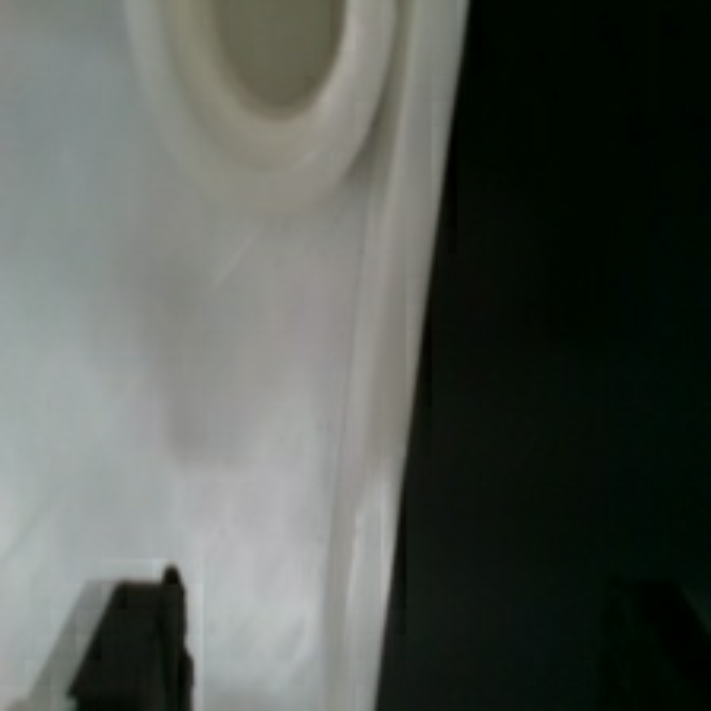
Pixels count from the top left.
Input: Range to point (579, 404)?
A) 249 mm
B) 116 mm
Output: B
Input: Check which of point (518, 125) and point (518, 611) is farther from the camera.
A) point (518, 611)
B) point (518, 125)
Output: A
Input: What is the distance between the camera and point (677, 103)?
A) 203 mm
B) 104 mm
C) 396 mm
Output: B
Input: distance camera point (287, 541)
A) 118 mm
B) 259 mm
Output: A
Input: Can you tell how far point (315, 338) is from the camera?
A) 108 mm
B) 29 mm
C) 45 mm
D) 70 mm
Output: A
Input: What depth does the camera see point (299, 614) at?
A) 385 mm
B) 179 mm
C) 122 mm
D) 263 mm
Output: C
